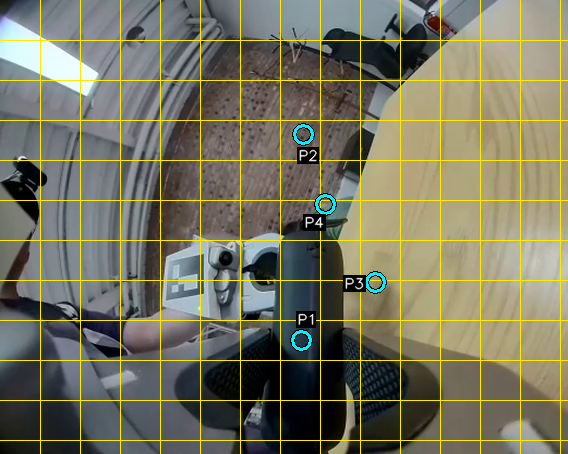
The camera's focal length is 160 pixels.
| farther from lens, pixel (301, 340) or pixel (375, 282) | pixel (375, 282) |
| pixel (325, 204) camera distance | 189.9 centimetres |
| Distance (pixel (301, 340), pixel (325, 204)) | 191.4 centimetres |
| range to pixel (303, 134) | 180.5 centimetres |
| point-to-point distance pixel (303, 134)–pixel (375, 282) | 199.9 centimetres |
